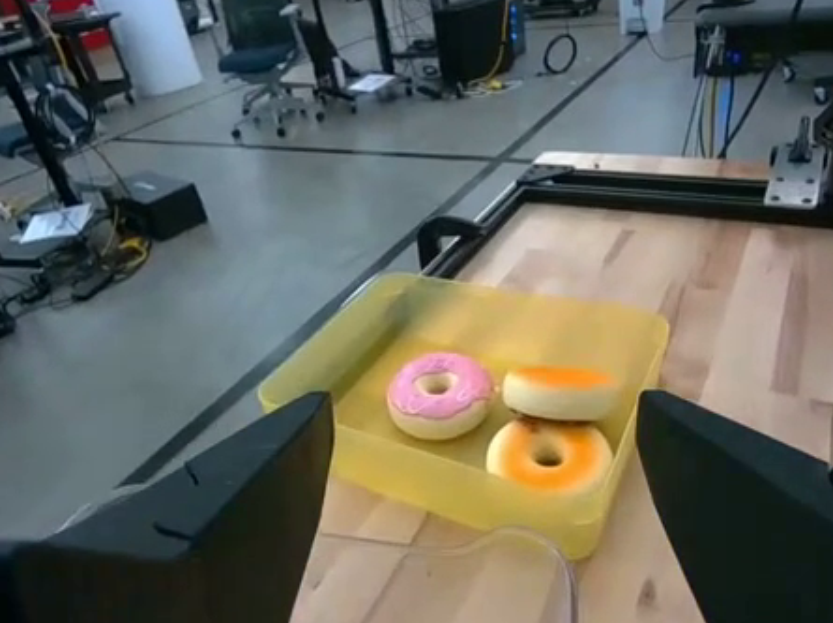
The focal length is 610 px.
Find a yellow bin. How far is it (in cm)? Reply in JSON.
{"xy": [412, 317], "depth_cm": 56.7}
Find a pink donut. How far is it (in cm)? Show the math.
Location: (440, 388)
Opposite edges: (388, 396), (491, 396)
Span in pixels = 491 - 388 = 103 px
Physical span ~ 7.9 cm
Distance from the camera = focal length * physical span / span in pixels = 610 * 7.9 / 103 = 46.8 cm
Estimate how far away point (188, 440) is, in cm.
188.1
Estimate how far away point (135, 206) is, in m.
3.21
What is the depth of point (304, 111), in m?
4.90
